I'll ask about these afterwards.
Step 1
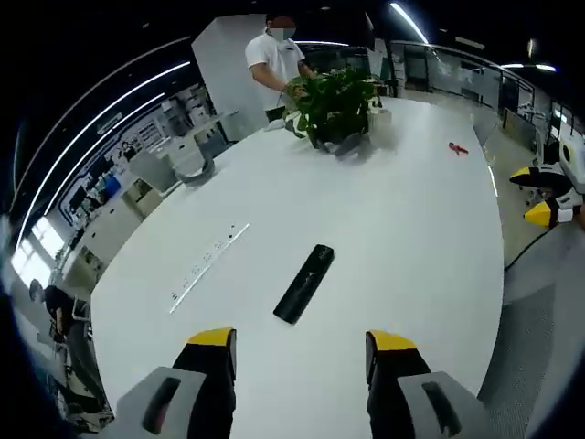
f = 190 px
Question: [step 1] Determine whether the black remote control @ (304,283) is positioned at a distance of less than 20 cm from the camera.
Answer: no

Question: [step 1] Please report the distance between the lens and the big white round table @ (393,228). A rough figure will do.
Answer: Depth: 35 cm.

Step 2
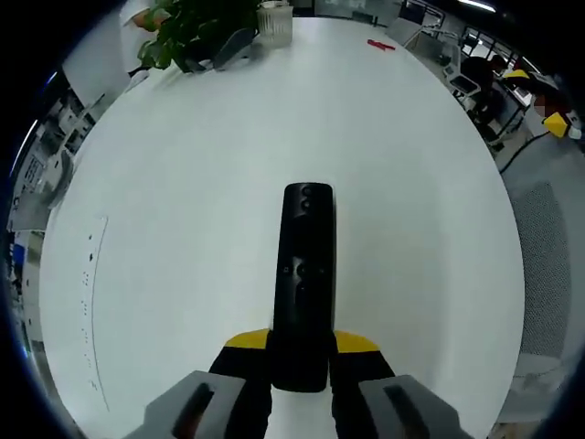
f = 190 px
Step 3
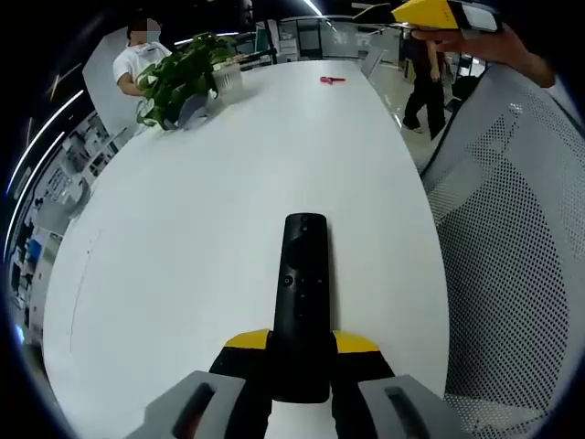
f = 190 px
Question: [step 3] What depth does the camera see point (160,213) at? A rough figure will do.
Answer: I'd say 23 cm.

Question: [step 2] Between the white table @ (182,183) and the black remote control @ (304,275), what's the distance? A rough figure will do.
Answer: ~16 cm

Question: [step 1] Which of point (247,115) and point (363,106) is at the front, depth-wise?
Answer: Looks like point (363,106).

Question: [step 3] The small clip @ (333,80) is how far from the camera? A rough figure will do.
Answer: Roughly 49 cm from the viewpoint.

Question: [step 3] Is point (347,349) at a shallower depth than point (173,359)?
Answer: yes

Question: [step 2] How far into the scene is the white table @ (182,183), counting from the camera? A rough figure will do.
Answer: The white table @ (182,183) sits about 17 cm away.

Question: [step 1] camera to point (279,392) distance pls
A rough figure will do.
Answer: About 21 cm from the camera.

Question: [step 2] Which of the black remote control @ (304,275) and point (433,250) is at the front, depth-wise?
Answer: Going with the black remote control @ (304,275).

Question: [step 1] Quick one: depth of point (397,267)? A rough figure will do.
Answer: Point (397,267) sits about 30 cm away.

